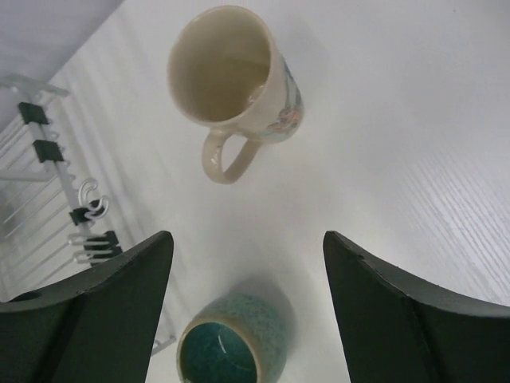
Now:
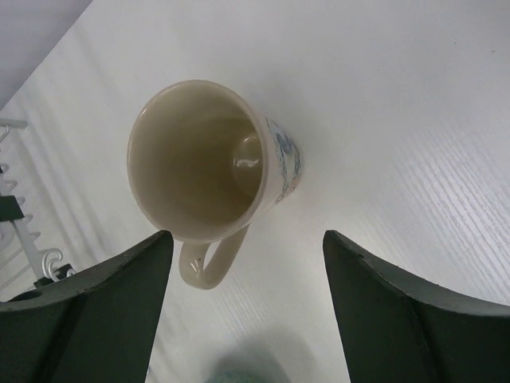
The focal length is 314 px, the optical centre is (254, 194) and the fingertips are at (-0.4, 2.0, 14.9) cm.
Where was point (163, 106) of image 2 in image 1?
[203, 25]
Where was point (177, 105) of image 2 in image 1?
[212, 27]
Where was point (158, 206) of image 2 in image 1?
[191, 106]
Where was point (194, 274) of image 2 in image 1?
[214, 166]
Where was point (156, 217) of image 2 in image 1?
[188, 112]
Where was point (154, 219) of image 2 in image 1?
[186, 113]
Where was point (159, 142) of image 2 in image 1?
[194, 59]
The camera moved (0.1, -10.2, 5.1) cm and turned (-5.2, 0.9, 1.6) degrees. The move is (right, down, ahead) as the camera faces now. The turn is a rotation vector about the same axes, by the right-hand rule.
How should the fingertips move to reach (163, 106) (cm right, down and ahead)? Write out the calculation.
In image 1: (203, 25)
Lens distortion: small
Corrected for the turn = (203, 25) rotated by (5.2, -0.9, -1.6) degrees = (190, -13)
Disparity in y = -13 - 106 = -119 px
Pixels from centre = -13 - 194 = -207 px
Depth = (focal length * move down - pixels from centre * move ahead) / disparity = (314 * (-10.2) - (-207) * 5.1) / (-119) = (-3202.8 - (-1055.7)) / (-119) = -2147.1 / (-119) = 18.0 cm
Right of the camera = (x - centre x) * depth / focal length = (163 - 254) * 18.0 / 314 = -5.2 cm
Down from the camera = (y - centre y) * depth / focal length = (106 - 194) * 18.0 / 314 = -5.0 cm
From the fingertips = (right, down, depth) - fingertips = (-5.2, -5.0, 18.0) - (-0.4, 2.0, 14.9) = (-4.8, -7.0, 3.1) cm
Between the fingers? no
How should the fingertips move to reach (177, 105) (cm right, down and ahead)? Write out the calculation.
In image 1: (212, 27)
Lens distortion: small
Corrected for the turn = (212, 27) rotated by (5.2, -0.9, -1.6) degrees = (199, -11)
Disparity in y = -11 - 105 = -116 px
Pixels from centre = -11 - 194 = -205 px
Depth = (focal length * move down - pixels from centre * move ahead) / disparity = (314 * (-10.2) - (-205) * 5.1) / (-116) = (-3202.8 - (-1045.5)) / (-116) = -2157.3 / (-116) = 18.6 cm
Right of the camera = (x - centre x) * depth / focal length = (177 - 254) * 18.6 / 314 = -4.6 cm
Down from the camera = (y - centre y) * depth / focal length = (105 - 194) * 18.6 / 314 = -5.3 cm
From the fingertips = (right, down, depth) - fingertips = (-4.6, -5.3, 18.6) - (-0.4, 2.0, 14.9) = (-4.2, -7.3, 3.7) cm
Between the fingers? no
